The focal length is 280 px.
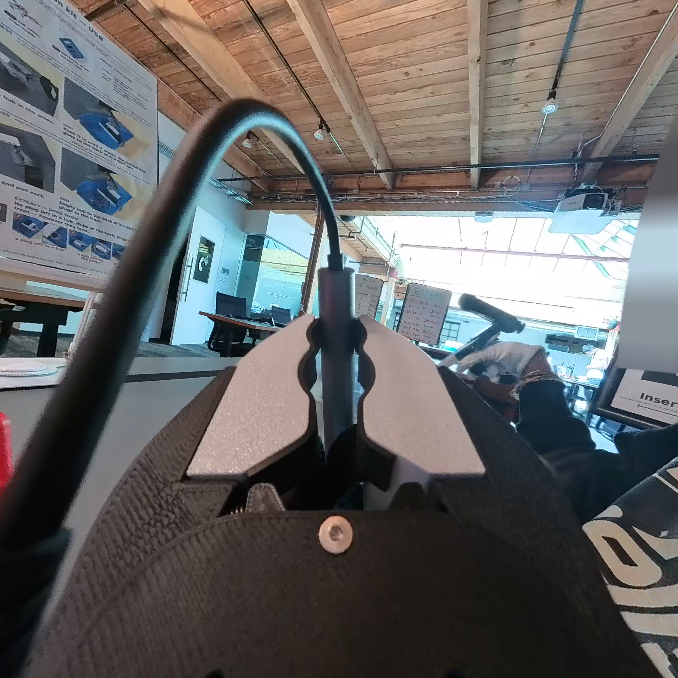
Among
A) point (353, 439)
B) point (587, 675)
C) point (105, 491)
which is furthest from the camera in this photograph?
point (105, 491)

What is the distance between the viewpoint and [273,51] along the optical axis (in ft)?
9.419

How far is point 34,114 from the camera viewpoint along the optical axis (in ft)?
1.338

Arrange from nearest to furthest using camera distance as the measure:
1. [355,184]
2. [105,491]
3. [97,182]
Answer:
[105,491]
[97,182]
[355,184]

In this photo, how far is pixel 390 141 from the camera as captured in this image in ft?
12.577

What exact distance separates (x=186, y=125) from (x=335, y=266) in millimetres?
5288

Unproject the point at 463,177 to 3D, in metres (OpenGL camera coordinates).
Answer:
(1.797, 2.344, -4.118)

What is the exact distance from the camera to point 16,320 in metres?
1.261

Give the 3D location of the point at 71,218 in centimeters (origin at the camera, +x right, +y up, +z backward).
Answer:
(-41.1, 18.5, -43.8)

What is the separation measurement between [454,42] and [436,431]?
3.603 meters

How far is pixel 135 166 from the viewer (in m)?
0.523

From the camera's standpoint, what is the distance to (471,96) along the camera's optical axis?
2.592 meters

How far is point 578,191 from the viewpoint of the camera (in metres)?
3.154

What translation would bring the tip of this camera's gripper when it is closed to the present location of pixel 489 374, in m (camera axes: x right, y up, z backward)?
(0.283, -0.076, -0.389)

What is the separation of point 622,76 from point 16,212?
404.8 centimetres

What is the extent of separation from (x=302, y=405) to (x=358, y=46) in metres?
3.737

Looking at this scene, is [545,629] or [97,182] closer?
[545,629]

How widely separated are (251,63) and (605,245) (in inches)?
219.30

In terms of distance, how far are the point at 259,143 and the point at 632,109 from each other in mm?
4359

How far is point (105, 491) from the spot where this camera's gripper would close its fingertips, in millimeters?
239

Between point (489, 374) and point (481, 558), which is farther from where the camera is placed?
point (489, 374)

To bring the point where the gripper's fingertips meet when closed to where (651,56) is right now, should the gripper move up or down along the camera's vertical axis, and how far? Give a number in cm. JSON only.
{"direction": "up", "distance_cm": 208.3}

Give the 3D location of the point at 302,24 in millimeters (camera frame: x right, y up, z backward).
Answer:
(-292, 2495, -2254)

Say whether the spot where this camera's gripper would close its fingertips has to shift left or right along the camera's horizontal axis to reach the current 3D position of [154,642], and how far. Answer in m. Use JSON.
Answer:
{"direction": "left", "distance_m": 0.024}

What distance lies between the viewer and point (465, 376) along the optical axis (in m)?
0.558

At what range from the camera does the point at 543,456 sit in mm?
417
